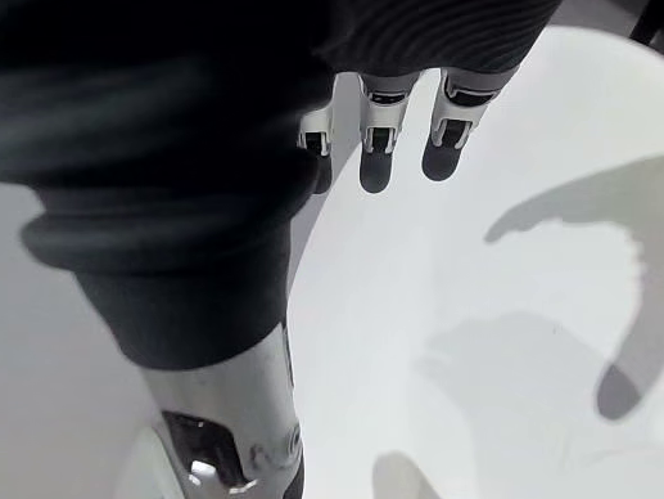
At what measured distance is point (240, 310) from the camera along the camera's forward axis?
2.30 inches

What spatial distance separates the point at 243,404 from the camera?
0.065 metres

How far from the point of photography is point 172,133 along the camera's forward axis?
0.154 ft

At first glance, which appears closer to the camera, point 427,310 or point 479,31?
point 479,31

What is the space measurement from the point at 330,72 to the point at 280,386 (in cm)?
5.5

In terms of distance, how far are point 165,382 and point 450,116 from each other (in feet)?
0.410

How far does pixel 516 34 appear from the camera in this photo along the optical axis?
0.082 metres

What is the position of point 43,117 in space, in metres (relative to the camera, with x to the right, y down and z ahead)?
(-0.036, -0.016, 0.048)

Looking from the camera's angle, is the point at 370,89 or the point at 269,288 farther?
the point at 370,89

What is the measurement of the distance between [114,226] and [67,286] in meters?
0.686

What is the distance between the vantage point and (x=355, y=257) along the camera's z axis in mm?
438

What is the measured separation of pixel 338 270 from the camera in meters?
0.460

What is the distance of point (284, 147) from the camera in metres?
0.055

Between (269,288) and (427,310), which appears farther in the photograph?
(427,310)

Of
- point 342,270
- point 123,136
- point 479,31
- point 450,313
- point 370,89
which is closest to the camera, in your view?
point 123,136

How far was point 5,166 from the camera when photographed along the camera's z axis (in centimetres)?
5.1

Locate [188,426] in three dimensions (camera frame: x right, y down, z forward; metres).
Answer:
(-0.024, 0.030, 0.065)

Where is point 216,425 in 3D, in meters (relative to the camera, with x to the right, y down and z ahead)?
(-0.019, 0.030, 0.065)

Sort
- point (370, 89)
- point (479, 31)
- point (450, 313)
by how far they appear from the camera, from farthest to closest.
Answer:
point (450, 313) → point (370, 89) → point (479, 31)

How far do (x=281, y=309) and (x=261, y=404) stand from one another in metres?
0.017

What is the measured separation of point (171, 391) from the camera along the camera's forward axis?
0.063m

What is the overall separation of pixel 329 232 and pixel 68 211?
45.6 centimetres

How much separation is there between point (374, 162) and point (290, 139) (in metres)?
0.123
